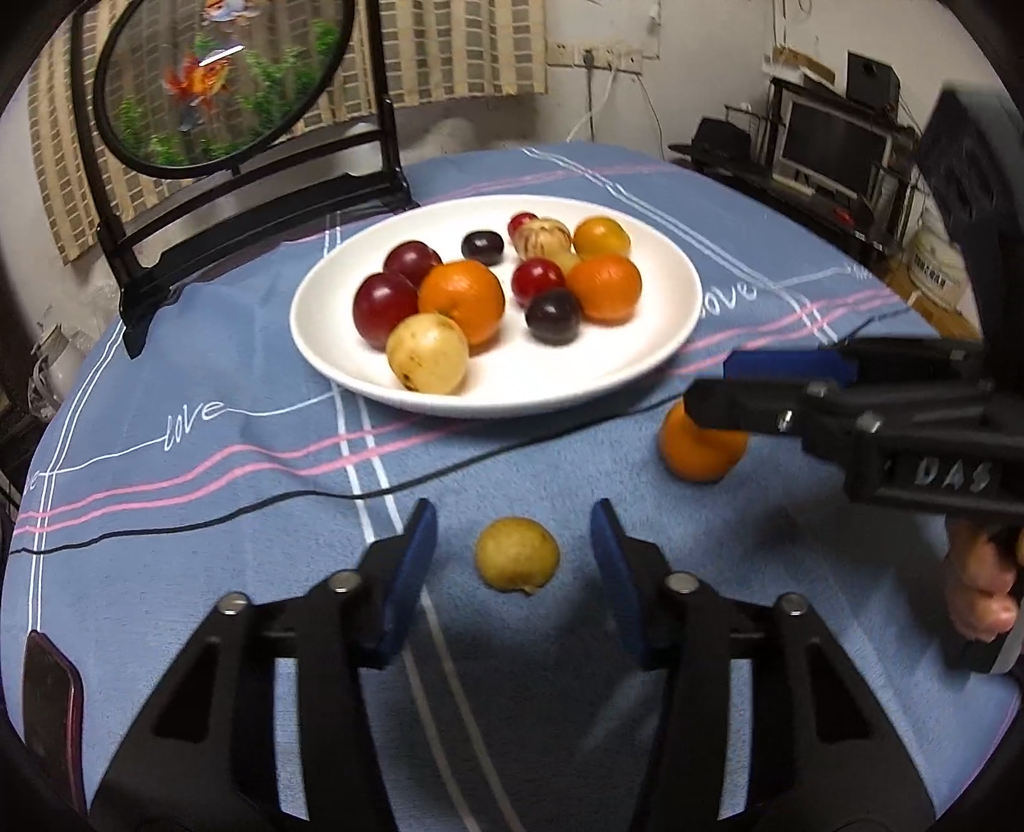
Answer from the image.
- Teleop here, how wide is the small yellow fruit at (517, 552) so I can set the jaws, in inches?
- It measures about 1.1 in.
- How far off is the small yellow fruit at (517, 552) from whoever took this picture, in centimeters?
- Roughly 12.2 cm from the viewpoint.
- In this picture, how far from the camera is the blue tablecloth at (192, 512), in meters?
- Close to 0.147 m.
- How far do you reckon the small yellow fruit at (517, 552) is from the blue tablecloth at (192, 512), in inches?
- That's roughly 6.6 in.
